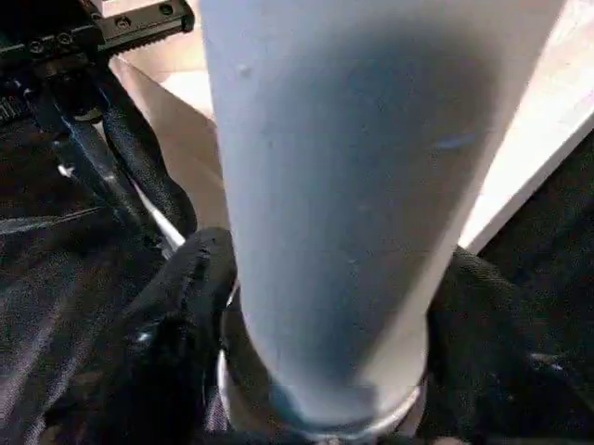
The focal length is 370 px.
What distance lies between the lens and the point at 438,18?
0.036 meters

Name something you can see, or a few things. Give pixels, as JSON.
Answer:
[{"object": "tube", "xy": [344, 185]}]

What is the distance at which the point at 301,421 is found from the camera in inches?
3.08
